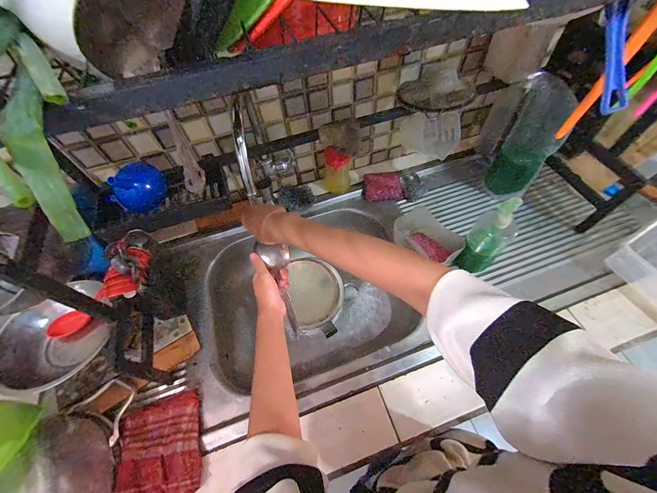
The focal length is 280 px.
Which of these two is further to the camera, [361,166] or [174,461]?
[361,166]

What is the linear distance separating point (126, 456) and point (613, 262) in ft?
3.199

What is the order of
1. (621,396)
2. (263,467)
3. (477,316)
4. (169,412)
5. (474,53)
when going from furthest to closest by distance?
(474,53)
(169,412)
(263,467)
(477,316)
(621,396)

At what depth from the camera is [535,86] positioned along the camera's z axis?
1.756ft

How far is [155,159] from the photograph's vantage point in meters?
0.574

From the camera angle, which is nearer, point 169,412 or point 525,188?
point 169,412

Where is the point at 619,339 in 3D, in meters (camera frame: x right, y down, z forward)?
(0.538, 0.173, 0.517)

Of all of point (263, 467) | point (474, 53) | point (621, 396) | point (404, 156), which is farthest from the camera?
point (404, 156)

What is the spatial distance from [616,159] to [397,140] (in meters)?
0.441

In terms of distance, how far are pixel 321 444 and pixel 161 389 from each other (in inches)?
12.58

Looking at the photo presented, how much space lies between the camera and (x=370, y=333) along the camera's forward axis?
68.0 cm

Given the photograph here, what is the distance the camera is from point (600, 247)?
61.8cm

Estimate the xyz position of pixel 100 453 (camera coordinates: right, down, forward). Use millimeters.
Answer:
(-357, 324, 437)

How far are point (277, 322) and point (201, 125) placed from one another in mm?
407

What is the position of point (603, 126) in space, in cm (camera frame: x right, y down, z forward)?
(53.4, -23.2, 54.1)

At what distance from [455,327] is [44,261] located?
55.8 cm

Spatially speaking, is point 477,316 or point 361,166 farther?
point 361,166

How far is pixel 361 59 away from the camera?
0.543m

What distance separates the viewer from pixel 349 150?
0.585 m

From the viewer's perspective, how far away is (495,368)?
0.839ft

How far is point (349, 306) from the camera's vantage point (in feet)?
2.331

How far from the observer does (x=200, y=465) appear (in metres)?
0.448

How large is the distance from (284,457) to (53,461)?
13.25 inches
